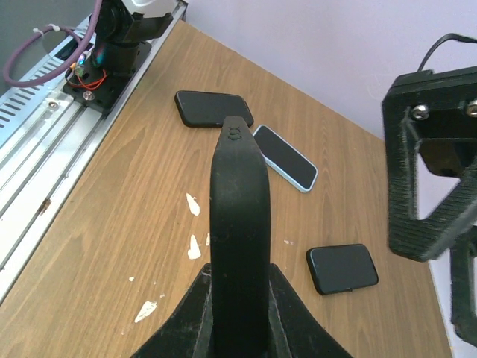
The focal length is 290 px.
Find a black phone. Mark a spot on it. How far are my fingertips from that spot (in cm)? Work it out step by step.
Where the fingertips would meet: pixel (241, 280), depth: about 9.6 cm
Black phone: pixel (343, 268), depth: about 49.7 cm
Forward = object depth - fingertip depth = 49.7 - 9.6 = 40.1 cm
Right of the fingertips: about 17.8 cm
Down from the fingertips: about 11.9 cm
Total distance = sqrt(forward^2 + right^2 + down^2) = sqrt(40.1^2 + 17.8^2 + 11.9^2) = 45.5 cm
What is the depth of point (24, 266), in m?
0.300
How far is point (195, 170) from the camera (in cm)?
46.5
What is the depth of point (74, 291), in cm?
30.8
